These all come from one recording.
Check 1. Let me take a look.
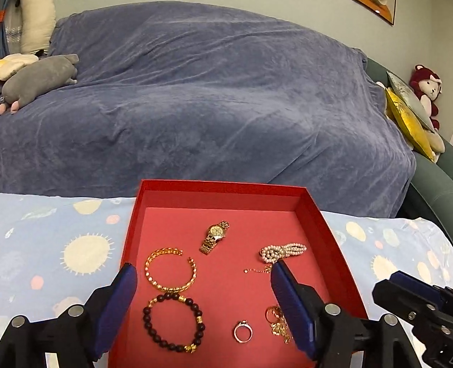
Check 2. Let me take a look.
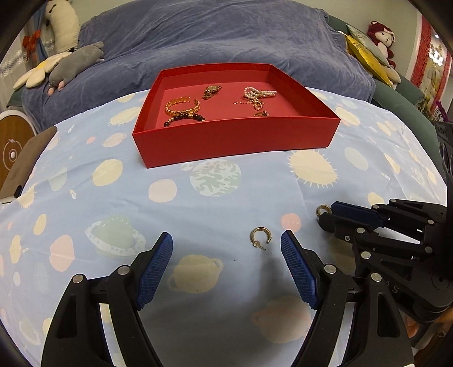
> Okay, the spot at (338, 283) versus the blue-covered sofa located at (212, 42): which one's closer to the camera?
the spot at (338, 283)
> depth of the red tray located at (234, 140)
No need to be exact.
7 inches
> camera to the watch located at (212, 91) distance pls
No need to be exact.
11 inches
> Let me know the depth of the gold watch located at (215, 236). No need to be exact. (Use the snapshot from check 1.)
11 inches
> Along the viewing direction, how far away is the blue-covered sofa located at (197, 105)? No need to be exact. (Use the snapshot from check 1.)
28 inches
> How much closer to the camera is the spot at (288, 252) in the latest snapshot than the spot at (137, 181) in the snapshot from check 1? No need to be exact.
24 inches
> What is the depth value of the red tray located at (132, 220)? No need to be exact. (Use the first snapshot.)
9 inches
